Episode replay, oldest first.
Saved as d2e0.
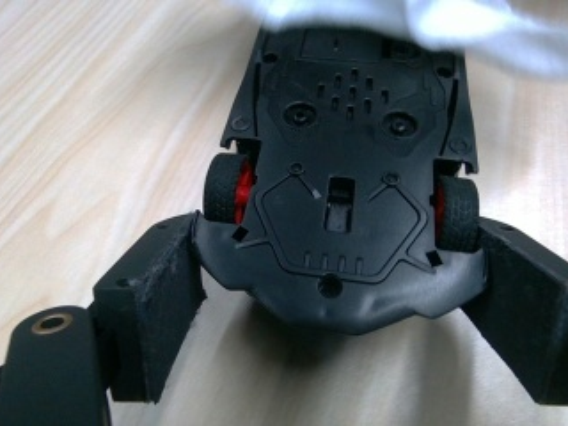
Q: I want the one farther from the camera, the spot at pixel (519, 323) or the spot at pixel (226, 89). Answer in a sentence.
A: My answer is the spot at pixel (226, 89).
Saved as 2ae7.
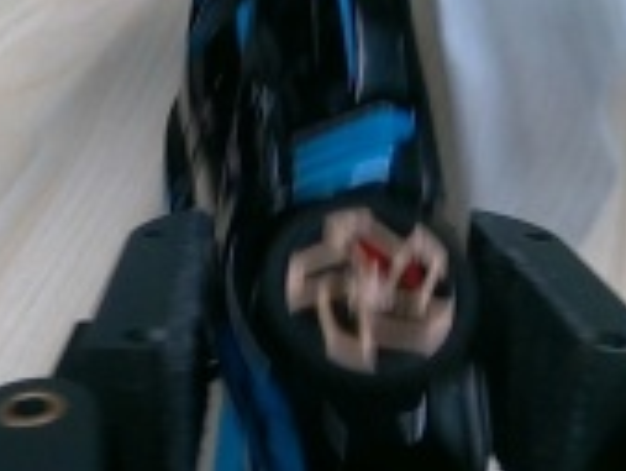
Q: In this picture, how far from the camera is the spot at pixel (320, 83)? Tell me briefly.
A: About 8.7 centimeters.
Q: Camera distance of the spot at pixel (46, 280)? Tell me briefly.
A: Around 15.5 centimeters.
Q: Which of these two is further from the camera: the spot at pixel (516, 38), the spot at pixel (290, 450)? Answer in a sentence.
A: I think the spot at pixel (516, 38).
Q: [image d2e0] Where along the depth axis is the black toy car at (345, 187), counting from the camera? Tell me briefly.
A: Approximately 8.4 centimeters.
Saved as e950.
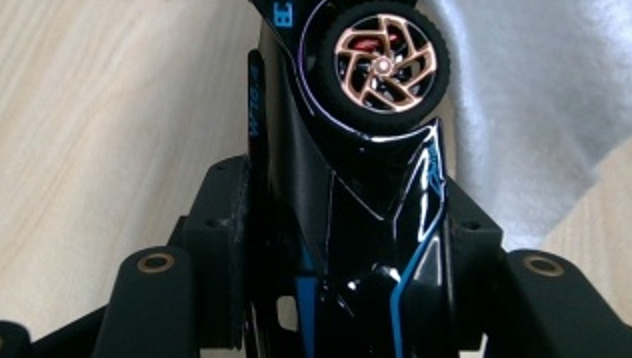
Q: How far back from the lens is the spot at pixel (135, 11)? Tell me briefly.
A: Estimated at 16.2 centimeters.
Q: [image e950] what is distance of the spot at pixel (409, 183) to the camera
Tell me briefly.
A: 7.7 centimeters.
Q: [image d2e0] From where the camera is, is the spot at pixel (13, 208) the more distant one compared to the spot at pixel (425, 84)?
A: Yes.
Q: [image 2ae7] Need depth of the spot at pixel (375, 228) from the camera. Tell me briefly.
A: Somewhere near 7.5 centimeters.
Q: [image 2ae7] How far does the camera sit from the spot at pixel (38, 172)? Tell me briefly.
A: Around 17.1 centimeters.
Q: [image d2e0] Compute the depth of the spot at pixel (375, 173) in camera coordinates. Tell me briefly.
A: Maybe 8.3 centimeters.
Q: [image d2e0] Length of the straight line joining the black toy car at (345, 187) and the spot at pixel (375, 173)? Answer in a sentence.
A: That's roughly 0.7 centimeters.
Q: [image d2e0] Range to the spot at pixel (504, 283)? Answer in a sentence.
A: The spot at pixel (504, 283) sits about 7.5 centimeters away.
